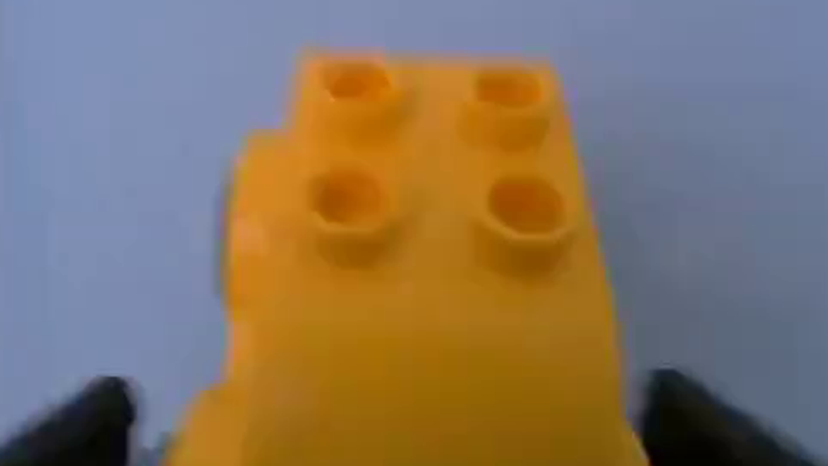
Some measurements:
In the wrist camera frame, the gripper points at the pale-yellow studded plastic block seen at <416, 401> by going up.
